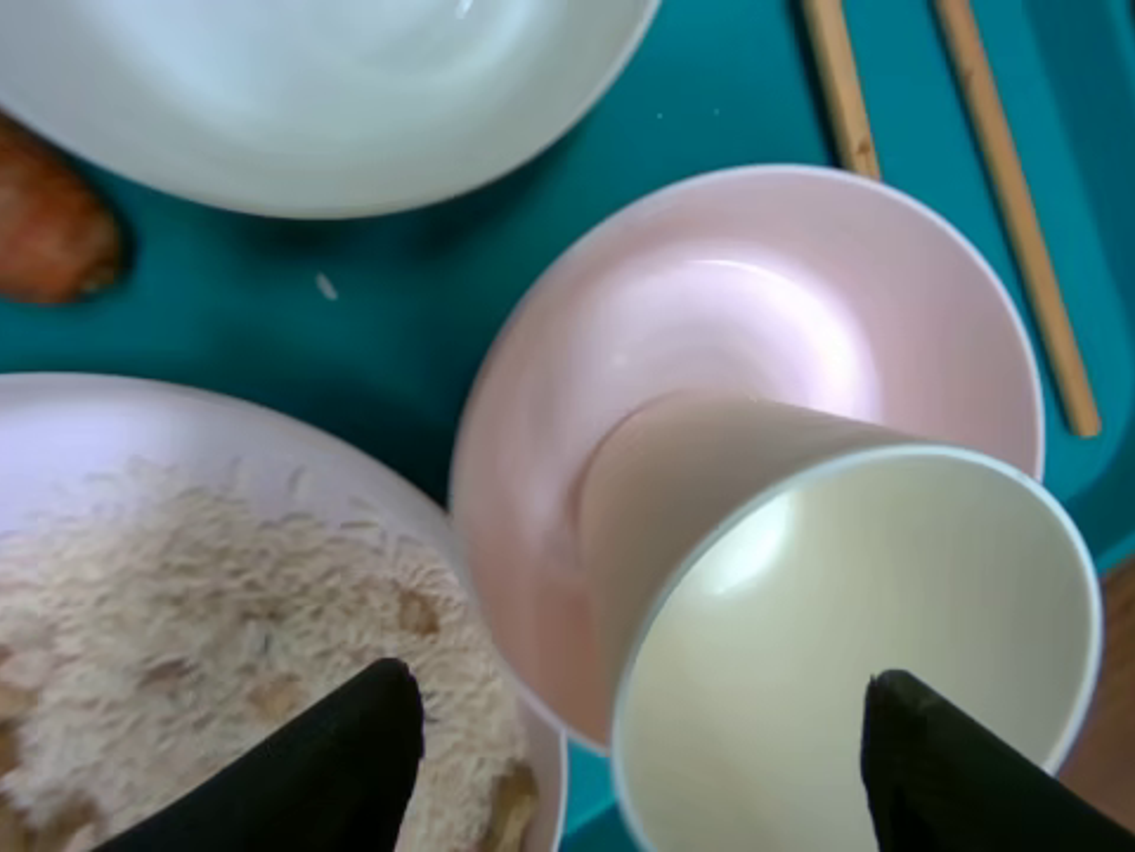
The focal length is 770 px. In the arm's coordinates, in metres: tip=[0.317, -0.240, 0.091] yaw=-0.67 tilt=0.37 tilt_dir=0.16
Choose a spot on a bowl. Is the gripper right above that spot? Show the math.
Bowl: at (282, 107)
Spot straight below the gripper: (606, 635)
Error right in the picture ≈ -0.050 m
Error up in the picture ≈ 0.083 m
Picture right, in the arm's axes = (cos(yaw), sin(yaw)) = (cos(-0.67), sin(-0.67)) = (0.784, -0.621)
Picture up, in the arm's axes = (-sin(yaw), cos(yaw)) = (0.621, 0.784)
Move = error right · picture right + error up · picture up = -0.050 · (0.784, -0.621) + 0.083 · (0.621, 0.784) = (0.012, 0.096) m
New position = tip + move = (0.317, -0.240) + (0.012, 0.096) = (0.329, -0.144) m
Length of the move = √(0.012² + 0.096²) = 0.097 m
Lined up (within 0.02 m)? 0.097 ≥ 0.02, so no
